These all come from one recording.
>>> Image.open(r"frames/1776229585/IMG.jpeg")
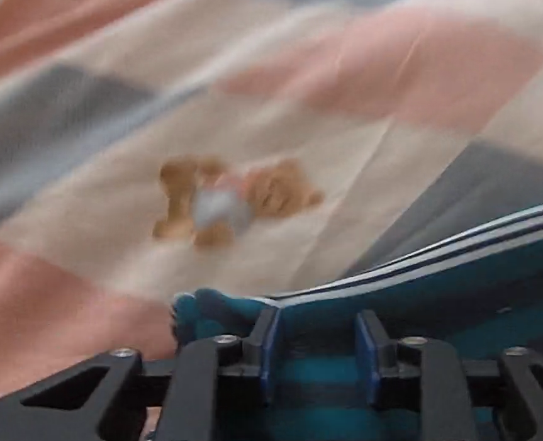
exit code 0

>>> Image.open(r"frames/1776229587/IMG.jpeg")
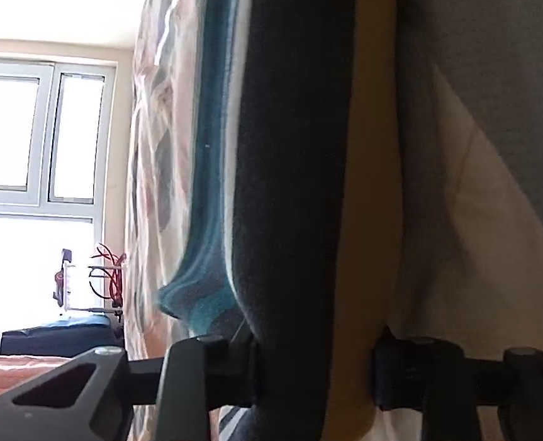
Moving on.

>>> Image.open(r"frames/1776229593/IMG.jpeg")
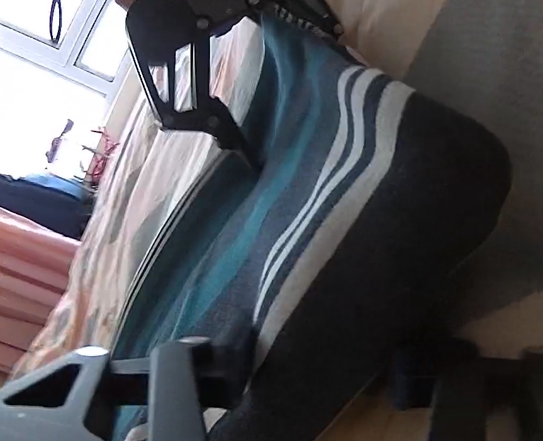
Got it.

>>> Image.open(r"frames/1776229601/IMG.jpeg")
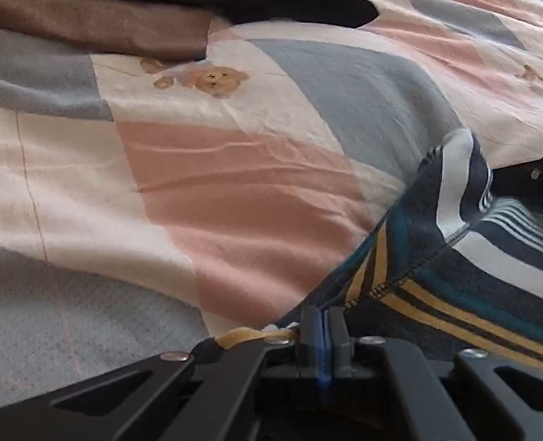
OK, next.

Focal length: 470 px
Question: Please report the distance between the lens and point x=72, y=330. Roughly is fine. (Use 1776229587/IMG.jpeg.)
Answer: 181 cm

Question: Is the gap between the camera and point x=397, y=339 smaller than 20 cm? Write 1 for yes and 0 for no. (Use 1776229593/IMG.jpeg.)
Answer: 1

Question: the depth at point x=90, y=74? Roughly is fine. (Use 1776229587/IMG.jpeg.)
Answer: 233 cm

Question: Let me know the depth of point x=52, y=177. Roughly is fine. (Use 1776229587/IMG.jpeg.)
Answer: 225 cm

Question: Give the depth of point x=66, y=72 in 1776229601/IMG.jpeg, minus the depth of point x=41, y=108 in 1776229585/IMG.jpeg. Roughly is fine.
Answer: 4 cm

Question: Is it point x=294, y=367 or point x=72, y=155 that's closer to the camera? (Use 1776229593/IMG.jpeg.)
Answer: Point x=294, y=367

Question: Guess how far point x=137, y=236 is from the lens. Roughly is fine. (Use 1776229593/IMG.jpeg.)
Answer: 59 cm

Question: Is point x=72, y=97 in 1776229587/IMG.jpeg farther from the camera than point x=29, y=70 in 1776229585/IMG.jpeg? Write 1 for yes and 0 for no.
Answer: 1

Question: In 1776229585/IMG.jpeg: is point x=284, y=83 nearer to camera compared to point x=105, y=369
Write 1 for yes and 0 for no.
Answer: 0

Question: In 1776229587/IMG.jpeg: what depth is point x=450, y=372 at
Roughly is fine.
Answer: 8 cm

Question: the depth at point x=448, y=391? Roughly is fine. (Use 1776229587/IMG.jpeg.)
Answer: 7 cm

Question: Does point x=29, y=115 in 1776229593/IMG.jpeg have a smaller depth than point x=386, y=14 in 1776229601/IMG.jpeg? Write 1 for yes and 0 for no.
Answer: 0

